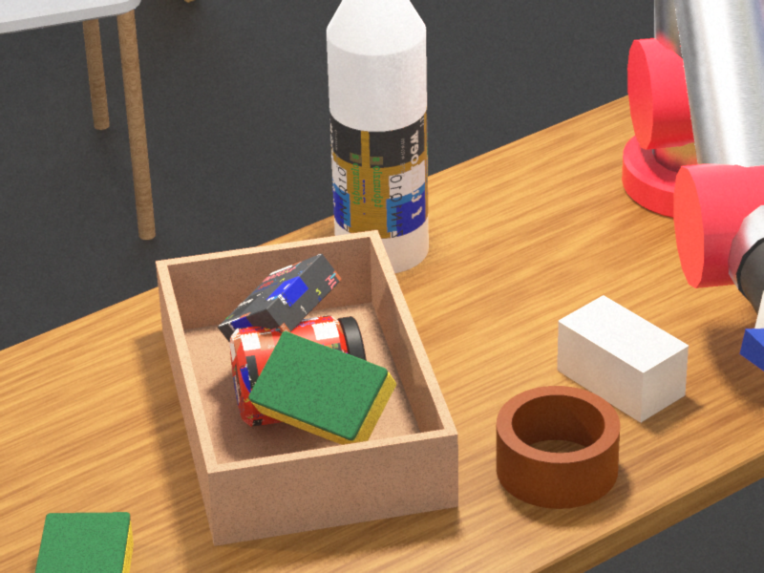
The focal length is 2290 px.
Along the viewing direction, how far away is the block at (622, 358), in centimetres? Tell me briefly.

192cm.

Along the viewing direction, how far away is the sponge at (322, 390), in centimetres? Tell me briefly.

184cm.

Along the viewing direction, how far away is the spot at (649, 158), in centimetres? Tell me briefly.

221cm.

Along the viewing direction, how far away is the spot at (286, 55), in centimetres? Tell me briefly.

437cm.

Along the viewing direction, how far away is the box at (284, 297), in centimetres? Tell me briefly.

191cm.

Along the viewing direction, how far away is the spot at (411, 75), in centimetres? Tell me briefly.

201cm.

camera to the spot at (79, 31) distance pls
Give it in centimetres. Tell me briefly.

447cm or so.

